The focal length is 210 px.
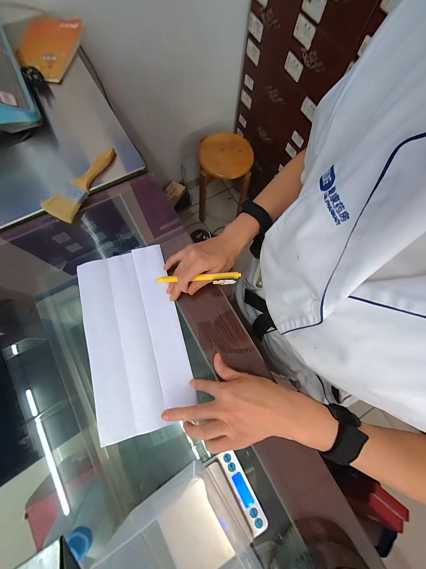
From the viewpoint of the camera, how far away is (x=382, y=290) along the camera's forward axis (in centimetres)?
16.5

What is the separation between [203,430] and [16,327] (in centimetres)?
179.7

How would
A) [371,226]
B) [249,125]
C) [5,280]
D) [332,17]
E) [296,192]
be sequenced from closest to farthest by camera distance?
[371,226]
[296,192]
[332,17]
[249,125]
[5,280]

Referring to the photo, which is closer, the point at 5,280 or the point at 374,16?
the point at 374,16

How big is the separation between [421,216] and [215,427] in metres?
0.282

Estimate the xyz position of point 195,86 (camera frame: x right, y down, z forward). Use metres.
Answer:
(-0.087, -0.962, 1.021)

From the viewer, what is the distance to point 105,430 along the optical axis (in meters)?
0.316

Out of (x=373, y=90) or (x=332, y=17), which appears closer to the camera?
(x=373, y=90)

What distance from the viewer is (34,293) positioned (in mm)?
1561

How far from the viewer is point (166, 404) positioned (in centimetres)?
32.4

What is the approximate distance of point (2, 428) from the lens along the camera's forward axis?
1.533 feet

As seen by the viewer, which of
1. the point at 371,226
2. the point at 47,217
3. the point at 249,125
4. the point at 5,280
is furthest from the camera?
the point at 5,280

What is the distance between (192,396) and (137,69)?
42.85 inches

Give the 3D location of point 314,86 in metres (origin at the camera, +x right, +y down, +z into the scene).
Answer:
(0.376, -0.729, 0.776)

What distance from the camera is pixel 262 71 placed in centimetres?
96.9

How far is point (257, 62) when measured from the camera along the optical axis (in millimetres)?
948

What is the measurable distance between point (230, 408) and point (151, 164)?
131.2 cm

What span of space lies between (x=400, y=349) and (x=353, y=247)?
8.9 cm

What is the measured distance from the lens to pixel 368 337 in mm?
183

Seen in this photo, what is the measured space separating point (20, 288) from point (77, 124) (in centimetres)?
129.0

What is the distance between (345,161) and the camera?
0.189 m

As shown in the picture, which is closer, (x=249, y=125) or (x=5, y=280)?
(x=249, y=125)

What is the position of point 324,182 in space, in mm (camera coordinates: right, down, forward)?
(112, -102, 211)
